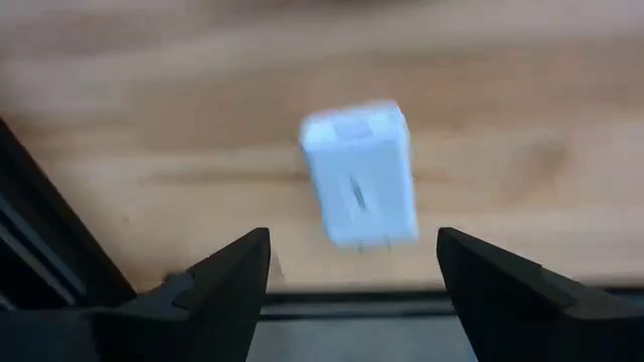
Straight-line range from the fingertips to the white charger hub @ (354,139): 34 mm.
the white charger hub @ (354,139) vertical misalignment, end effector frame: 32 mm up.
